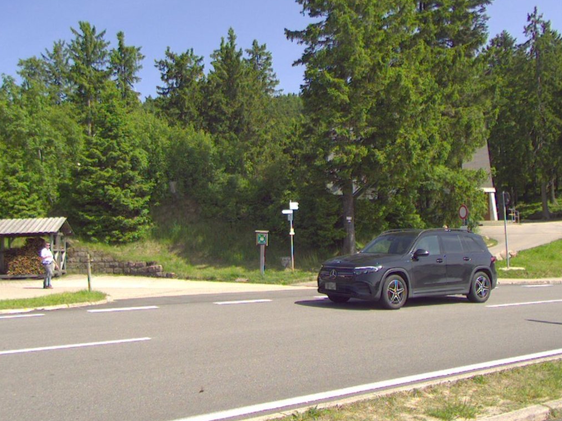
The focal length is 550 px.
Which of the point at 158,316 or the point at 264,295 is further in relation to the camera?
the point at 264,295

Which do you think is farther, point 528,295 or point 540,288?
point 540,288

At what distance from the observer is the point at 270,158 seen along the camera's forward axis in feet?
106

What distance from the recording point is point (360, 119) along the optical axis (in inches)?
968

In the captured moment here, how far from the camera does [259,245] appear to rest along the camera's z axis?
79.3 feet

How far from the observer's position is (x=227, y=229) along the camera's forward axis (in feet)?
95.7

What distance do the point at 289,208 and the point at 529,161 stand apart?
1761 inches

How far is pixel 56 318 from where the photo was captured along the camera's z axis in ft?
28.9

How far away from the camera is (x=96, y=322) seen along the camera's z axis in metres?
8.49

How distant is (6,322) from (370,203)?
2150cm

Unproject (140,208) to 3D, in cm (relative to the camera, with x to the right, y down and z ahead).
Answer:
(-789, -9, 3018)

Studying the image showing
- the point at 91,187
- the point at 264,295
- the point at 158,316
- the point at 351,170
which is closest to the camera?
the point at 158,316

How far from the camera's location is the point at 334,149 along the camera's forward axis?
24636 millimetres

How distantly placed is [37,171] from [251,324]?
2513 cm

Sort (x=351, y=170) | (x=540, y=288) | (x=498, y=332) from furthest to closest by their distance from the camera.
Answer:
1. (x=351, y=170)
2. (x=540, y=288)
3. (x=498, y=332)

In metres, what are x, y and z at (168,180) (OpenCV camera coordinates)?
(-6.57, -1.69, 31.46)

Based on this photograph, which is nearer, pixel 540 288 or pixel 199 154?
pixel 540 288

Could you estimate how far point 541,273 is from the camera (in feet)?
73.8

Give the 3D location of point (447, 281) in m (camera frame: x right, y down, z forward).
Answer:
(3.69, 1.55, 12.83)

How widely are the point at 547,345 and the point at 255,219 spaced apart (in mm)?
21678

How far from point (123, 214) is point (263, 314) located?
20.6 m

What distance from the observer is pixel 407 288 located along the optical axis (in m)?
12.0

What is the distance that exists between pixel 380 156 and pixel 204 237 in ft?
32.8
